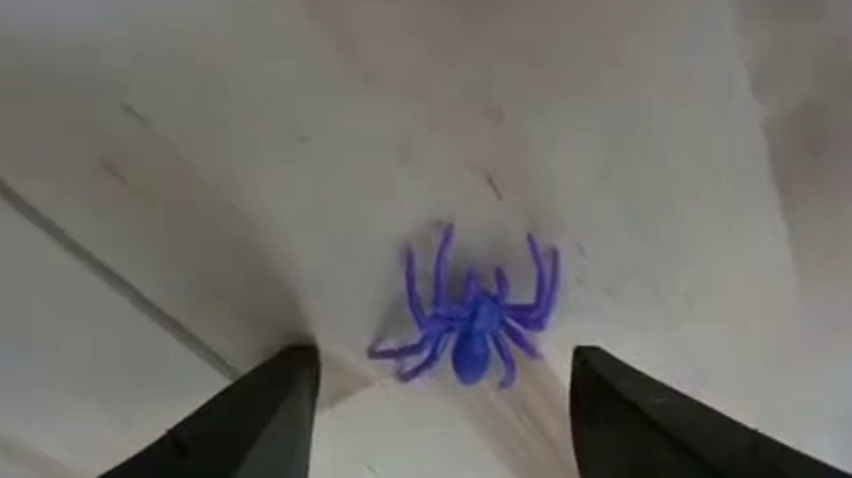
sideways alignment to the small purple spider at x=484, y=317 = right: 0.2 inches
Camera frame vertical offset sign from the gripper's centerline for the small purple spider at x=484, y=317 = up
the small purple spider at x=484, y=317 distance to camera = 4.2 inches
